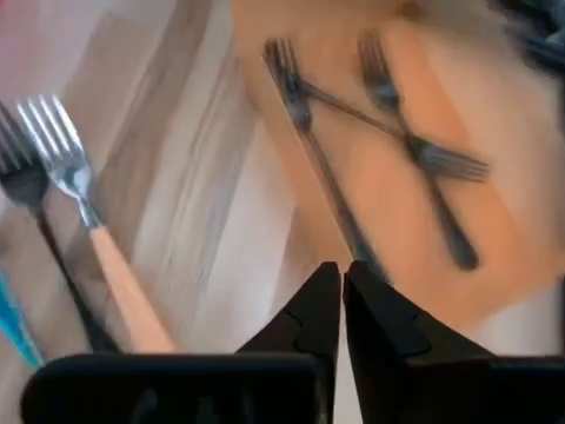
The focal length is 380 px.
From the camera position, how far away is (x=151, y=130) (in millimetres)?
276

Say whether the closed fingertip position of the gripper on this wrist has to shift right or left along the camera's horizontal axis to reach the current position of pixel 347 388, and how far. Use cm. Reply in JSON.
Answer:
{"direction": "right", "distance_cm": 2.7}

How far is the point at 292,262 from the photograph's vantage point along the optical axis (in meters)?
0.267

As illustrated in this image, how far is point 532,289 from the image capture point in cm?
29.6

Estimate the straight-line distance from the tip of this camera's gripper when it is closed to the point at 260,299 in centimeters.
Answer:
15.6

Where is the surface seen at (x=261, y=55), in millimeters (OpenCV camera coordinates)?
(-16, -127, 310)

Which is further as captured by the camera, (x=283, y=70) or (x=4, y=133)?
(x=283, y=70)

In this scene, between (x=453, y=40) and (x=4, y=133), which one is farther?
(x=453, y=40)

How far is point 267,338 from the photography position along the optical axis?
63mm

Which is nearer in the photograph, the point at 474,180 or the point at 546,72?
the point at 474,180

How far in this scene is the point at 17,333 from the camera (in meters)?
0.225

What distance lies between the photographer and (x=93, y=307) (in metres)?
0.236

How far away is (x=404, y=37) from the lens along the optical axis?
34.6cm

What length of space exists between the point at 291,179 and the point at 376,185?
0.068 meters

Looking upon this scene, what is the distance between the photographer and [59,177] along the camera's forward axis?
25.3cm

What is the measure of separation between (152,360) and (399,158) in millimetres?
298

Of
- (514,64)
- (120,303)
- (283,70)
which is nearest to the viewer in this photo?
(120,303)

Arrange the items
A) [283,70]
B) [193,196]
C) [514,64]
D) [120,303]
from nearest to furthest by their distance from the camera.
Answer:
[120,303], [193,196], [283,70], [514,64]

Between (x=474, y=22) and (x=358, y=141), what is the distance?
182 mm

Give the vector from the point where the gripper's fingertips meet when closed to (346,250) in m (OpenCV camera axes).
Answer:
(0.031, 0.009, 0.168)

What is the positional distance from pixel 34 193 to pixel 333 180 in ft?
0.661

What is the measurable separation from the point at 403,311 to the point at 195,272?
0.199m

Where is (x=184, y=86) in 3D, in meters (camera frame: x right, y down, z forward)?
(-0.074, -0.094, 0.291)

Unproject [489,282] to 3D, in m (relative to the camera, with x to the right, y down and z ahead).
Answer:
(0.163, 0.055, 0.290)

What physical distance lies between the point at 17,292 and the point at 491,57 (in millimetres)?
427

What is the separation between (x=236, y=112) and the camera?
0.293 meters

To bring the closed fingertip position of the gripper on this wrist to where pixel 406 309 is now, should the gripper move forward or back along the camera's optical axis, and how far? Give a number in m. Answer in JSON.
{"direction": "back", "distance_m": 0.035}
